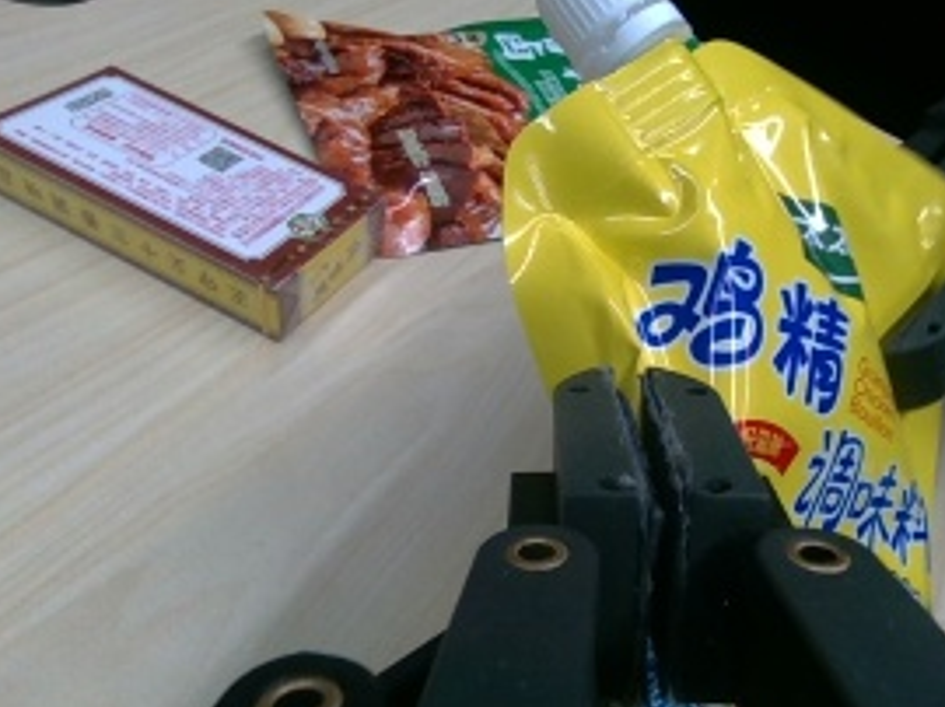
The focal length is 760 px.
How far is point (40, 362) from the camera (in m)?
0.22
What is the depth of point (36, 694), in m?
0.17
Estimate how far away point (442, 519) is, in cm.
21.6
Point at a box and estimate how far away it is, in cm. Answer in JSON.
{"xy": [201, 201], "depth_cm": 24.3}
